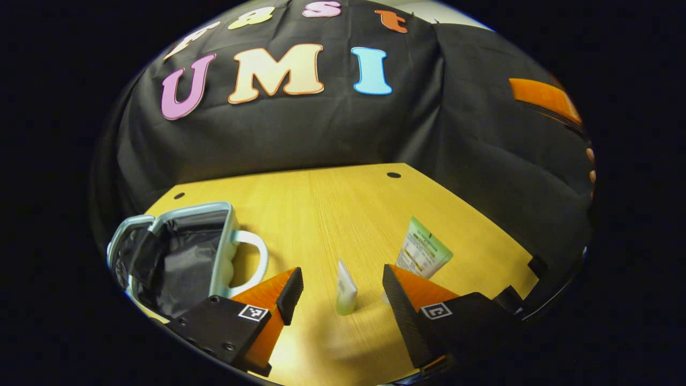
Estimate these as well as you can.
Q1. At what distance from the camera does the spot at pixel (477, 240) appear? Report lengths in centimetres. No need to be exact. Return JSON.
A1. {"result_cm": 30}

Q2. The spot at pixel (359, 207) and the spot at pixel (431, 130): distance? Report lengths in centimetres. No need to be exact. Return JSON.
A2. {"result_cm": 55}

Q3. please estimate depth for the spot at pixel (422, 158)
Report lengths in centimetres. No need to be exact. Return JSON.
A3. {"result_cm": 70}

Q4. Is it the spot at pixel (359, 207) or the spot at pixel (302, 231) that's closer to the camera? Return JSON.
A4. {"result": "spot at pixel (302, 231)"}

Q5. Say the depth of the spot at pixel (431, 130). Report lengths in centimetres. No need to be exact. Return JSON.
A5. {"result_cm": 63}

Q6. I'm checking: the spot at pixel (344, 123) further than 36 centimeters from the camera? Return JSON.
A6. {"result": true}

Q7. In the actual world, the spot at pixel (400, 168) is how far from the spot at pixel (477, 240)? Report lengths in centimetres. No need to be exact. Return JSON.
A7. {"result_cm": 48}

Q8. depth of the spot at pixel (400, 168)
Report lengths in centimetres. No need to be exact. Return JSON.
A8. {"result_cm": 70}

